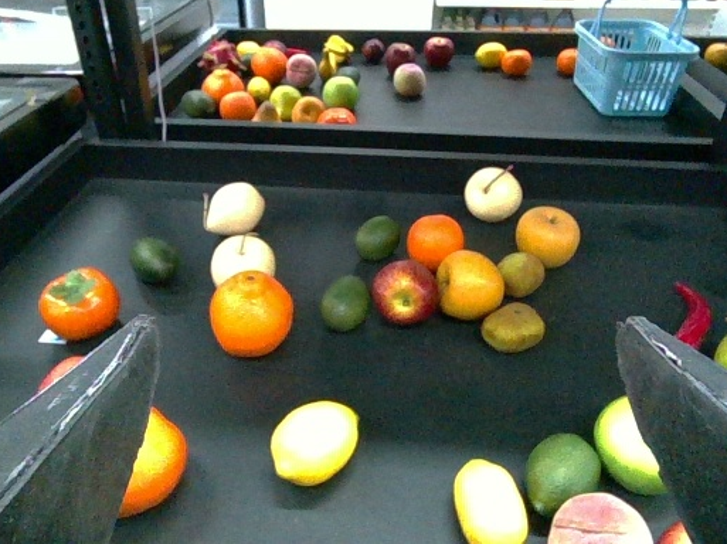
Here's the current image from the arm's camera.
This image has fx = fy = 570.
Prompt: What's the camera depth reading for the large orange? (Unit: meters) Number only.
Response: 0.618

Prompt: What's the camera depth reading for the lemon? (Unit: meters) Number only.
Response: 0.497

Prompt: Measured side to side, is the lemon larger than 0.039 m?
Response: Yes

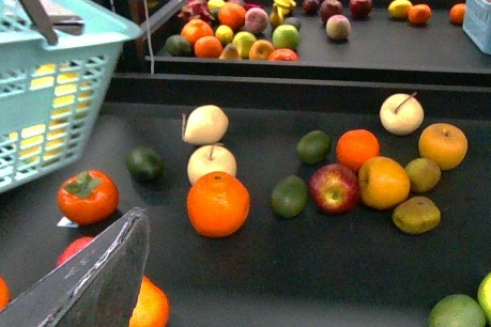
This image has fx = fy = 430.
Prompt: What's the camera depth reading for the pale turquoise slotted basket? (Unit: meters) Number only.
Response: 0.399

Prompt: What's the camera depth reading for the red apple? (Unit: meters) Number only.
Response: 0.663

Prompt: Measured side to side, is the red apple larger than 0.1 m?
Response: No

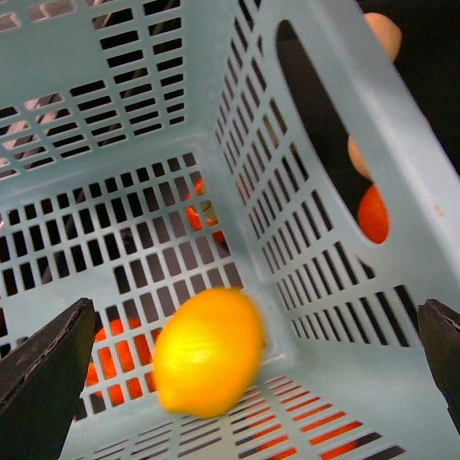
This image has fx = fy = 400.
Prompt: What's the camera depth reading for the basket? (Unit: meters) Number only.
Response: 0.306

Prompt: What's the camera depth reading for the lemon? (Unit: meters) Number only.
Response: 0.234

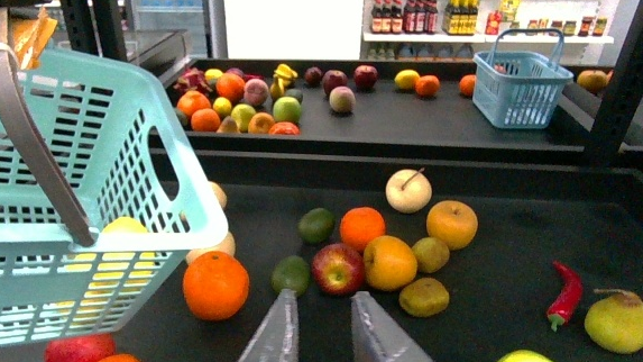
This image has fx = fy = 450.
Prompt: What's the camera depth reading for the turquoise basket at (26, 190)? (Unit: meters) Number only.
Response: 0.542

Prompt: What's the camera depth reading for the orange? (Unit: meters) Number only.
Response: 0.614

